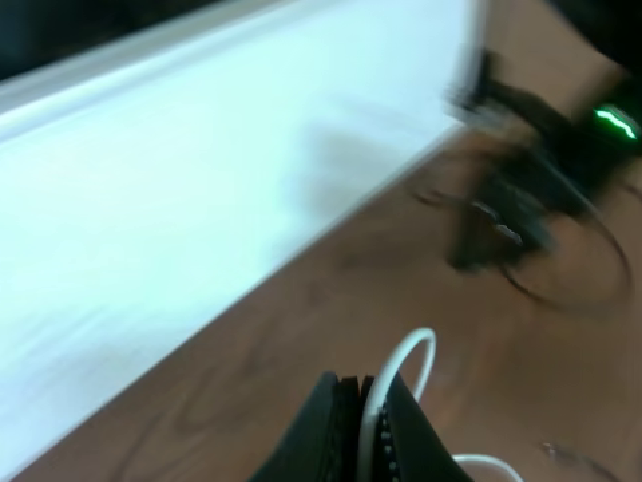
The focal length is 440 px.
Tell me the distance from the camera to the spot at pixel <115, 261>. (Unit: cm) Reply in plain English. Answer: Roughly 51.0 cm from the viewpoint.
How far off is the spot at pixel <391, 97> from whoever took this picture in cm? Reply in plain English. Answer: 71.4 cm.
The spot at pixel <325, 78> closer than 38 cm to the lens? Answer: No.
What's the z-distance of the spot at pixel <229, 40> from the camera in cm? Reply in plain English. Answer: Somewhere near 47.8 cm.
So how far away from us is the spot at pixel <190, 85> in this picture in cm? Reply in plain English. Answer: The camera is 47.0 cm from the spot at pixel <190, 85>.
